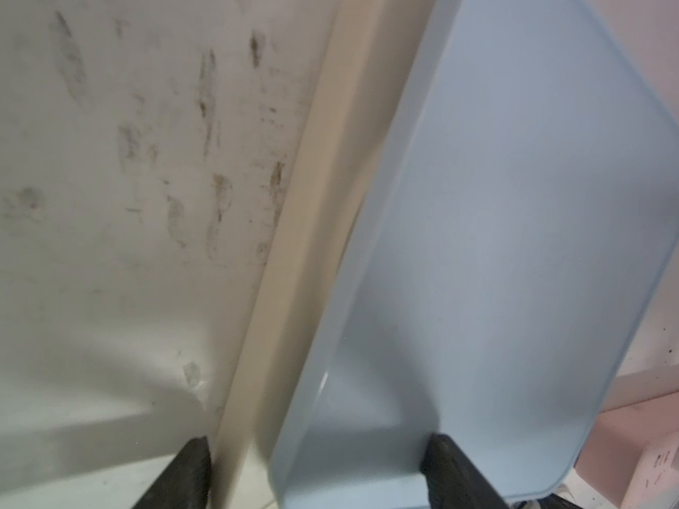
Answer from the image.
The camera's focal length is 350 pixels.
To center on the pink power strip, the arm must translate right.
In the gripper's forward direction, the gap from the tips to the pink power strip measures 69 mm.
